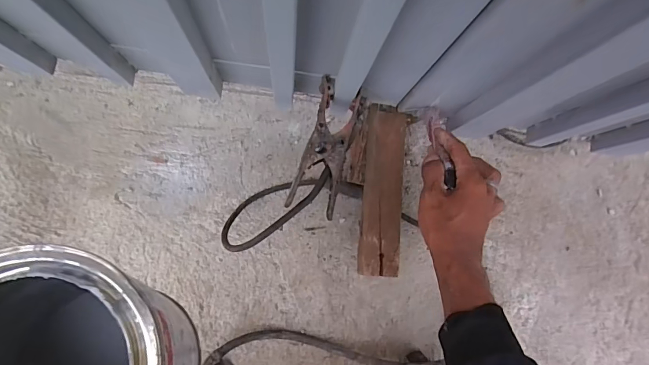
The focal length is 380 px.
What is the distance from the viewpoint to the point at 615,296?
0.642 metres

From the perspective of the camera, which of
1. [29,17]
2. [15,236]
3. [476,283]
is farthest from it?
[15,236]

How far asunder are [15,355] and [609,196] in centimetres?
81.0

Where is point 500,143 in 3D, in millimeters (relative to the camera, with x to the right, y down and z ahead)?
(303, -67, 654)

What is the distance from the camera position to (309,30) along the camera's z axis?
57.5 cm

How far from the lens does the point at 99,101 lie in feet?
1.932

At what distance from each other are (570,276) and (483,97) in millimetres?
389

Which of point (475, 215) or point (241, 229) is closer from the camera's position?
point (475, 215)

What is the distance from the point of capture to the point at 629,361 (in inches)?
24.98

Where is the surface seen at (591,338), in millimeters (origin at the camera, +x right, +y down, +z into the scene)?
(443, 259, 633)

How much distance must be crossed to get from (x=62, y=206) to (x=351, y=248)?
1.451ft

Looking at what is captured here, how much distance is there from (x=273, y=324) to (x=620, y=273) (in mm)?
587

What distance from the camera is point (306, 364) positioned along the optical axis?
58.9 cm

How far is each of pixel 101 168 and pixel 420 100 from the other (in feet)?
1.577

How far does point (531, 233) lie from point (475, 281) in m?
0.371

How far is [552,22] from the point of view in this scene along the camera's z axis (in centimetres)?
29.5

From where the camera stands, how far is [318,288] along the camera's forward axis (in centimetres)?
60.0

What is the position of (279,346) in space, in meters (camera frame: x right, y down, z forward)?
(-0.069, 0.251, 0.585)

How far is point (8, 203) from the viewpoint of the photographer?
0.567 metres

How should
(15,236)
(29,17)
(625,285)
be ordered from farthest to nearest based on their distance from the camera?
1. (625,285)
2. (15,236)
3. (29,17)

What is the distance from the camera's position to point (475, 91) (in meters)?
0.439

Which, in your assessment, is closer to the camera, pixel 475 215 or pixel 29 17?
pixel 475 215
